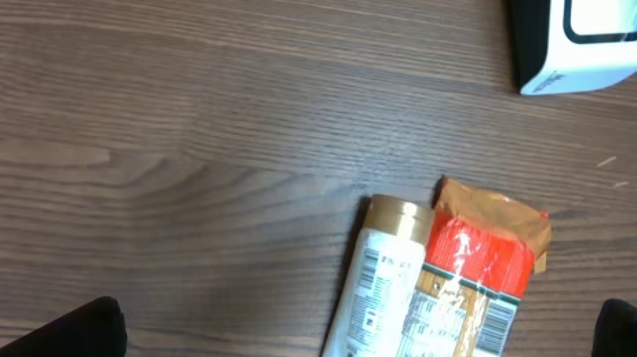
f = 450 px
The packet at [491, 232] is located 25.8 cm from the end effector's fingertips.
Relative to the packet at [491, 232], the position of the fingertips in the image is lower.
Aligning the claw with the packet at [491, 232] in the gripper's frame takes 10.2 cm to the right and 11.8 cm down.
